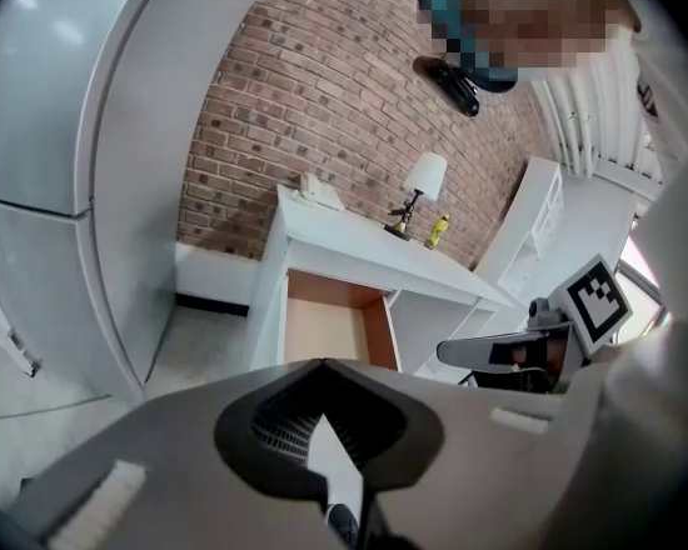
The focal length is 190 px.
Query: Pick the nearer of the spot at pixel column 222, row 374 and the spot at pixel column 463, row 155.
Result: The spot at pixel column 222, row 374, I think.
Query: Locate any drawer and estimate the distance from the camera (centimetres).
Result: column 333, row 331, 50 cm
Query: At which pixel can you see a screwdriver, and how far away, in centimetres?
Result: This photo doesn't show any screwdriver.
